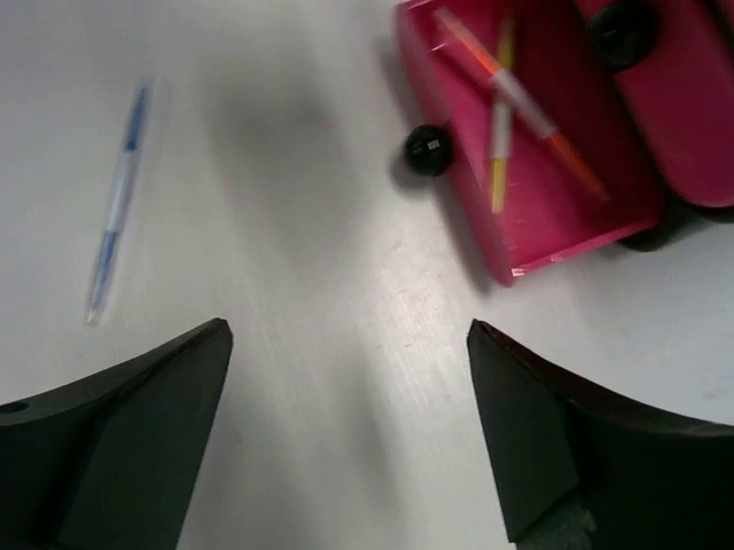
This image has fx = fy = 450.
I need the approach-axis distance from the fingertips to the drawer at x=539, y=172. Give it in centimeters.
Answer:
14.9 cm
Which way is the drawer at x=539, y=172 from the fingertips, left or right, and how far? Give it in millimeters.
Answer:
113 mm to the right
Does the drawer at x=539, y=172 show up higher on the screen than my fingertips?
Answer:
yes
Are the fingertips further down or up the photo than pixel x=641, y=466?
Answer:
up
